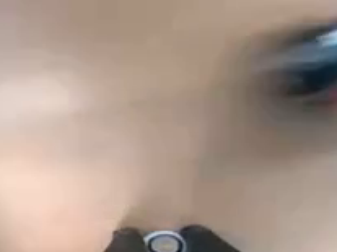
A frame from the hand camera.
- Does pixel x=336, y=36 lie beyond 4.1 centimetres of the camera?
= Yes.
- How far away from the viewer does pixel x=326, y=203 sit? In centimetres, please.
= 10.7
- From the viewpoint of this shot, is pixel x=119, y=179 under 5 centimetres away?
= No.
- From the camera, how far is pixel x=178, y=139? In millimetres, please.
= 100
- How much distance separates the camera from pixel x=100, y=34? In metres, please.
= 0.090
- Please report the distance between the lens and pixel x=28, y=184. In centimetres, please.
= 10.5
